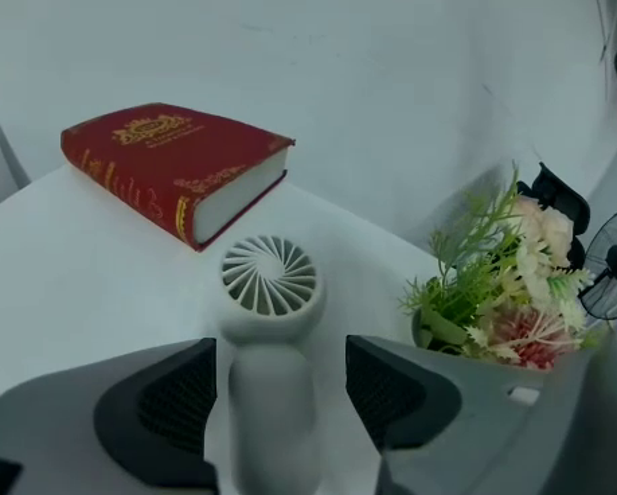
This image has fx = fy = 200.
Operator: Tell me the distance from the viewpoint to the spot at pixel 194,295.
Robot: 14 cm.
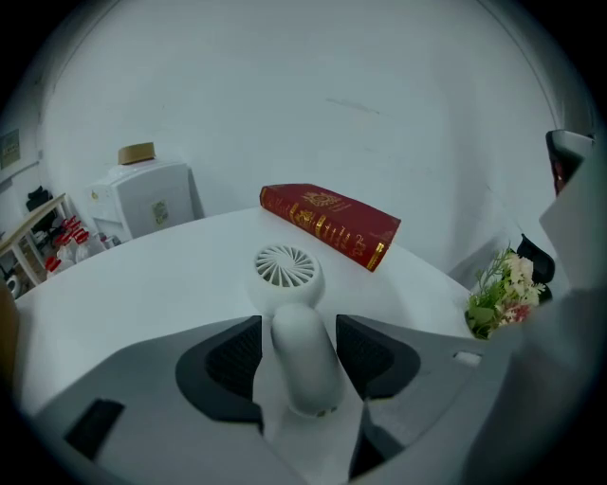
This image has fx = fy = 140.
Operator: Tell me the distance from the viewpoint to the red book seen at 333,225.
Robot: 23 cm.
